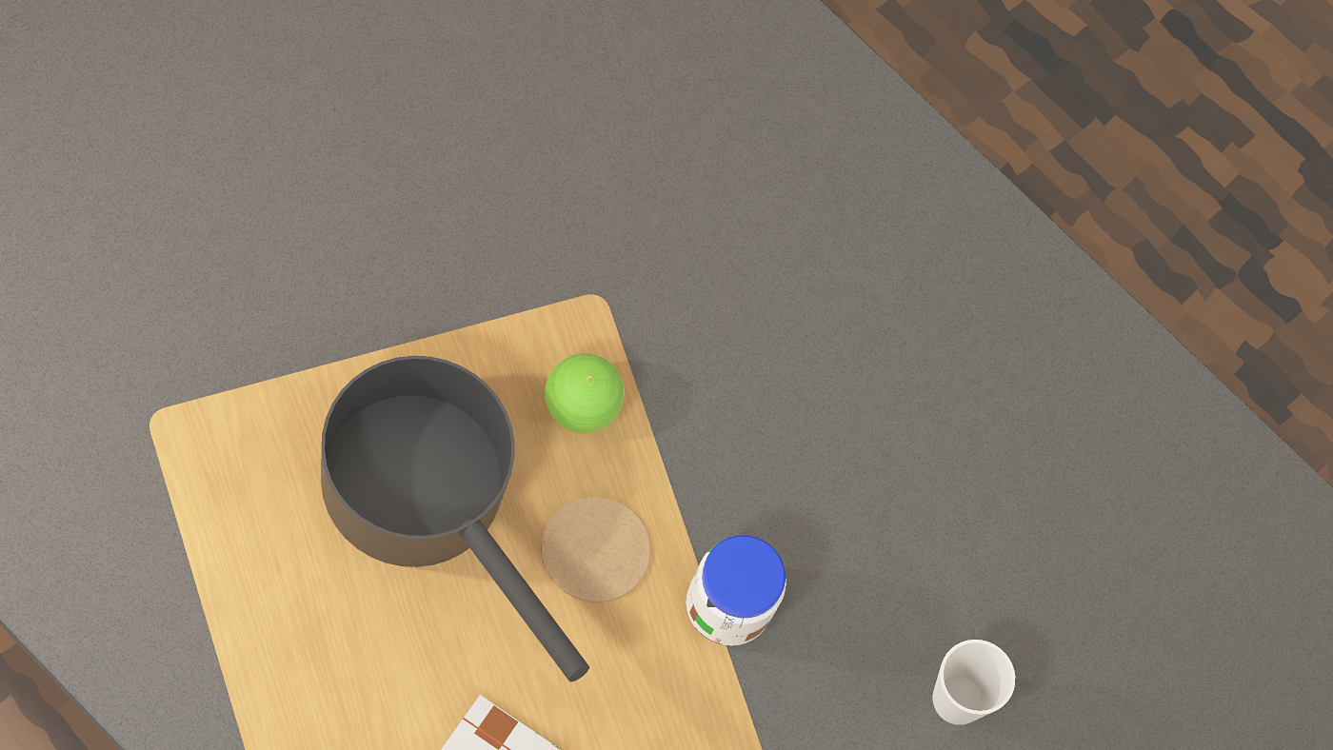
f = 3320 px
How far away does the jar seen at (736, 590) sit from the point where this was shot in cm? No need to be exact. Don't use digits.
Two hundred ninety centimetres
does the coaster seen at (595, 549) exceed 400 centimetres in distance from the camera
Nope
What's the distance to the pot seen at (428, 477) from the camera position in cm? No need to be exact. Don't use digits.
Three hundred centimetres
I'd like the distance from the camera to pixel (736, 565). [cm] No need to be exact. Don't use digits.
Two hundred ninety-one centimetres
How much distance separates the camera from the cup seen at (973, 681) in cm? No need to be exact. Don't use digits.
Three hundred centimetres
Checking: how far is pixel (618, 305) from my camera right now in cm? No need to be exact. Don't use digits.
Three hundred eight centimetres
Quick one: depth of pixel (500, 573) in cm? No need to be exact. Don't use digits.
Two hundred eighty-seven centimetres
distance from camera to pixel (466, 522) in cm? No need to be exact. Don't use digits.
Two hundred ninety centimetres
